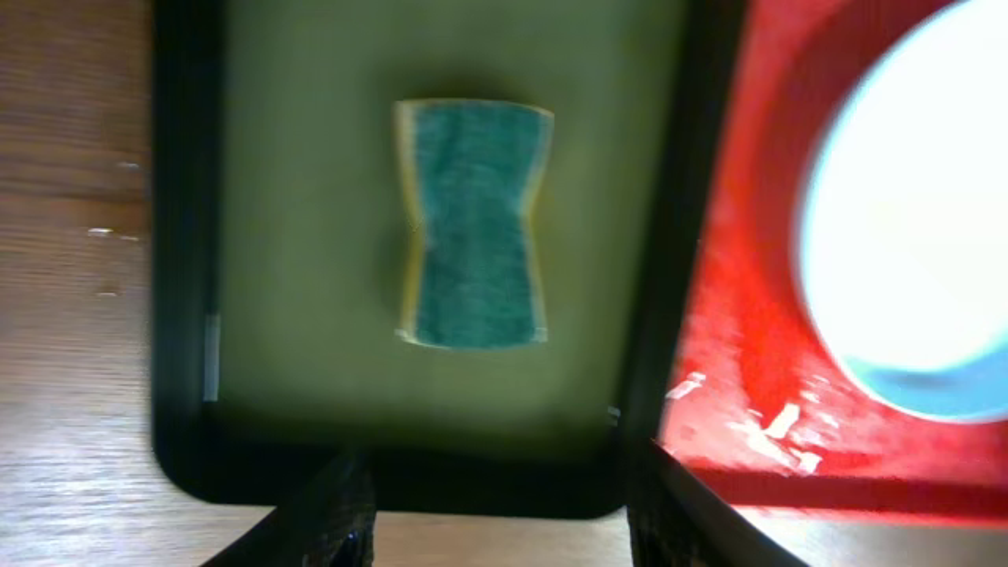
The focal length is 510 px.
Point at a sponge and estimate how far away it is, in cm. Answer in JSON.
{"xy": [474, 142], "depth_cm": 18.1}
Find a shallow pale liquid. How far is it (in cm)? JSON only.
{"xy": [326, 383], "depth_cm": 22.1}
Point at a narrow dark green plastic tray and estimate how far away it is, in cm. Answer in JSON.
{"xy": [229, 470], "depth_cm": 21.0}
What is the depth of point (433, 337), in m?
0.195
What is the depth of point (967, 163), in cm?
23.3
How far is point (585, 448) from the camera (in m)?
0.241
